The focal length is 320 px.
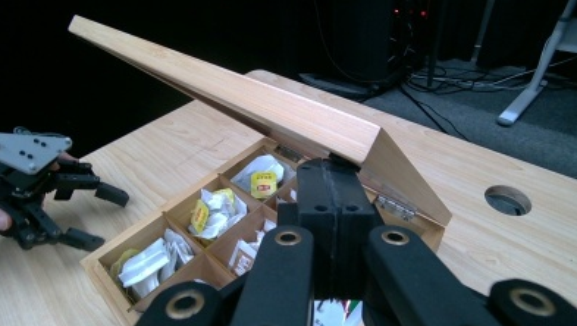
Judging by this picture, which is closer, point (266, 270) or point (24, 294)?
point (266, 270)

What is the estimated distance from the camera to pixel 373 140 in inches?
3.37

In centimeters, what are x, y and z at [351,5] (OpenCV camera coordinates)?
(31.1, -77.6, 155.2)

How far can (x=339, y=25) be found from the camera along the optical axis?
64.54 inches

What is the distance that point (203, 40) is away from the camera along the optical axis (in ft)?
4.12

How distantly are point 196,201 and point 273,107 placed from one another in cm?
25.8

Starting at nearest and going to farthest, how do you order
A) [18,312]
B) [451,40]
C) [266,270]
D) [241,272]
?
[266,270] → [241,272] → [18,312] → [451,40]

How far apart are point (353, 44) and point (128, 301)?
1.67 metres

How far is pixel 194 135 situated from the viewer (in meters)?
0.55

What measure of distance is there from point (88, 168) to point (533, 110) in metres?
1.93

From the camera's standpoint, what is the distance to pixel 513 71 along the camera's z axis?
6.224 ft

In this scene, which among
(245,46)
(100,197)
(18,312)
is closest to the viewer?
(18,312)

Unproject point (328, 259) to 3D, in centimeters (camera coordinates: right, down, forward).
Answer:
(1.0, 2.3, 7.8)

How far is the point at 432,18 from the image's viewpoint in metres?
1.92

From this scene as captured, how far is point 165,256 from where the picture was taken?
27.9 centimetres

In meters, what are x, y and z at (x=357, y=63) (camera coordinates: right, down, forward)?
(0.378, -0.542, 1.734)

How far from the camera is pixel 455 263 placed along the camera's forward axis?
1.063 ft

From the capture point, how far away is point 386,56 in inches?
65.23

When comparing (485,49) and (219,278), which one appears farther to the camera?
(485,49)

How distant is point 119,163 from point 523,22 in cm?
219.2

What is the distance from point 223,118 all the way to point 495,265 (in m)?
0.46

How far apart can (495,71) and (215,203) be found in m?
2.17

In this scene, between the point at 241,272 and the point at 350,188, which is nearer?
the point at 350,188
